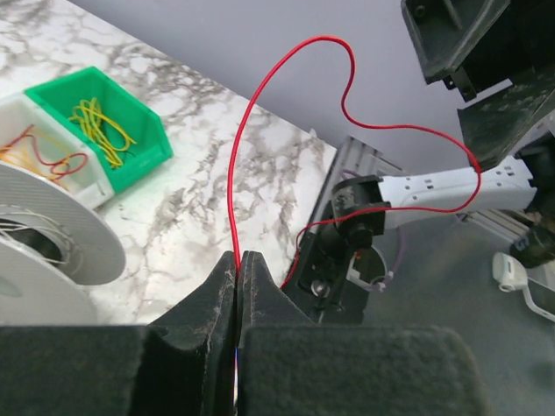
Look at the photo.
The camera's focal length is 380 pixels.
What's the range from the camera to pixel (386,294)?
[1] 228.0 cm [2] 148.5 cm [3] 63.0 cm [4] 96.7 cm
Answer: 3
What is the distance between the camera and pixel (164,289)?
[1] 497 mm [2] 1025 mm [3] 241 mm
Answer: 1
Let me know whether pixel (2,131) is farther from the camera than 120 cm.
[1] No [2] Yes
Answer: 1
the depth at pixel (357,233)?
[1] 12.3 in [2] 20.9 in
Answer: 2
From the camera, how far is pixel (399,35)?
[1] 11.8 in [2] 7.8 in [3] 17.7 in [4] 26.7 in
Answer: 4
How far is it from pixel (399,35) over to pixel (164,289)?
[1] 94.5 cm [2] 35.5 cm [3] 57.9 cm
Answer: 3
